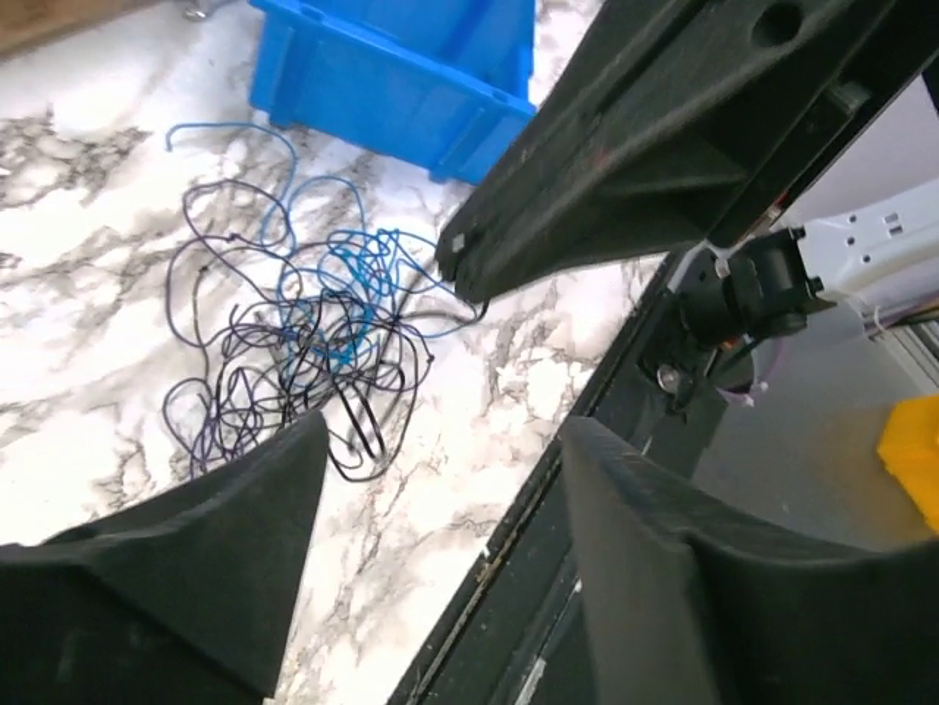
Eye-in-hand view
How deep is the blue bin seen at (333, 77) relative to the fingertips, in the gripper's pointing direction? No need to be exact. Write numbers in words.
Three hundred twenty-five millimetres.
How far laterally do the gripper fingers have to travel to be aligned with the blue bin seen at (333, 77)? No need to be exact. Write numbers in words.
Left ninety-one millimetres.
